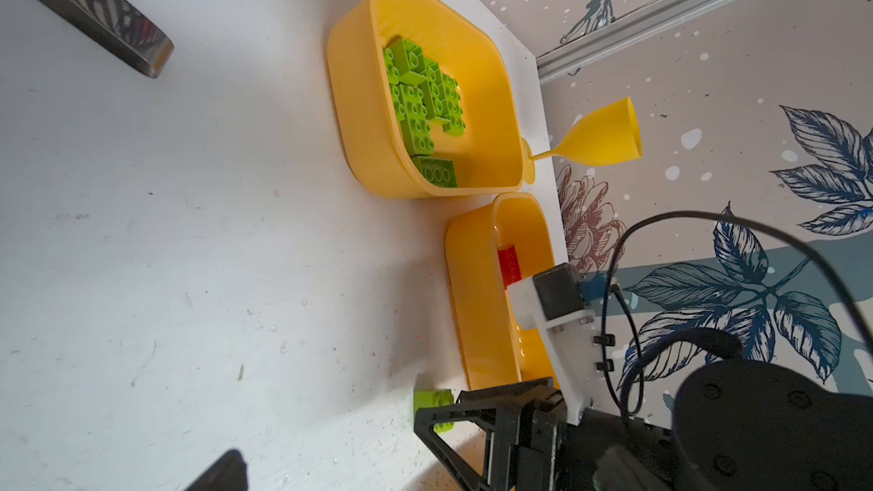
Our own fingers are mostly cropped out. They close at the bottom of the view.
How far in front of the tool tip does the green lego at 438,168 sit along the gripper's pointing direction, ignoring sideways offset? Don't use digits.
thirty-three centimetres
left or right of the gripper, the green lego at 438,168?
right
